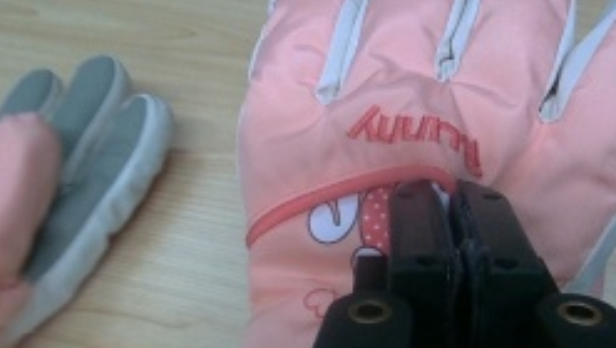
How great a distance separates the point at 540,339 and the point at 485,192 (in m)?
0.05

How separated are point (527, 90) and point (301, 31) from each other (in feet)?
0.24

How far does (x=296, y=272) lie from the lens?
0.13m

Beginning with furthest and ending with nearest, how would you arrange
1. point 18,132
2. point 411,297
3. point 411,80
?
point 18,132
point 411,80
point 411,297

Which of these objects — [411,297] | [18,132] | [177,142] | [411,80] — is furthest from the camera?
[177,142]

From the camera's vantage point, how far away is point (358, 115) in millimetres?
142

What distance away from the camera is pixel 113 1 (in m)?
0.34

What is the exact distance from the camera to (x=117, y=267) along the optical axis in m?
0.24

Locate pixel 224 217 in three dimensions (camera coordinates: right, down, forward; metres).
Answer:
(-0.036, 0.020, 0.247)

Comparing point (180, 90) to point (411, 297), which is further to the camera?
point (180, 90)

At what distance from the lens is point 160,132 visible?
0.24 metres

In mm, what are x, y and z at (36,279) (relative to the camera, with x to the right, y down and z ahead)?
(-99, 40, 215)

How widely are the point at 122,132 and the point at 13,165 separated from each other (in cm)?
4.4

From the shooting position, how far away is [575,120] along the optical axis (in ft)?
0.42

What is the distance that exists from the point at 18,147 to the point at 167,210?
63 mm

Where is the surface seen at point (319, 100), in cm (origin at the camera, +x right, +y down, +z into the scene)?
(0.4, -2.1, 16.1)

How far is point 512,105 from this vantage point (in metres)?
0.13

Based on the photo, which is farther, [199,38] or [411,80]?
[199,38]

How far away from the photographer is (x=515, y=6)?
15.2 centimetres

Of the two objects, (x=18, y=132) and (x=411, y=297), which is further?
(x=18, y=132)

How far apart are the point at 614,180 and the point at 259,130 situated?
9.8 cm

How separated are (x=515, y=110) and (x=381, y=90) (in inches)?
1.41

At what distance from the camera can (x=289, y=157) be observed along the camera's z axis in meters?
0.15
